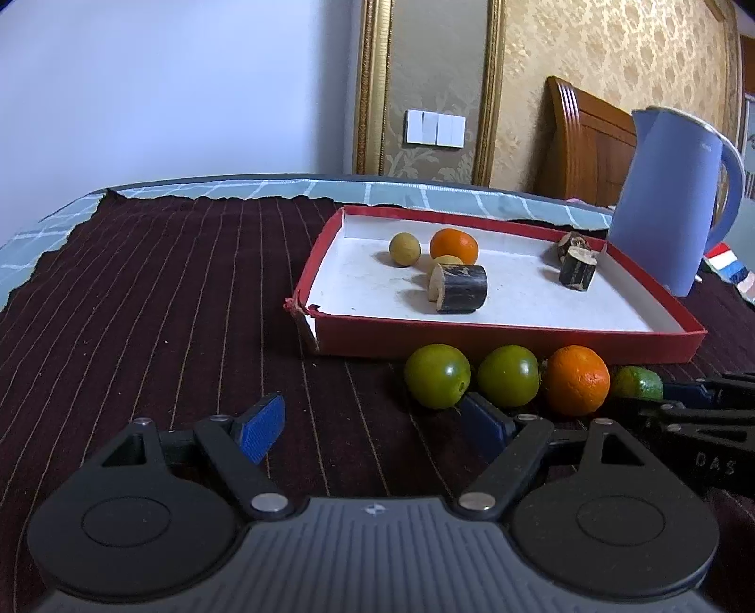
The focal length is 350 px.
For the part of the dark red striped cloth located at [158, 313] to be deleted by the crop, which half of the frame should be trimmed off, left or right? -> left
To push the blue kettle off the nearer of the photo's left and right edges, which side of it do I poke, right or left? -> left
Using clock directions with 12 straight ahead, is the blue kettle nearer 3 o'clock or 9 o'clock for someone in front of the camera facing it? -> 9 o'clock
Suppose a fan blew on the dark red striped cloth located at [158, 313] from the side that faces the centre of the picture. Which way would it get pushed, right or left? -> left
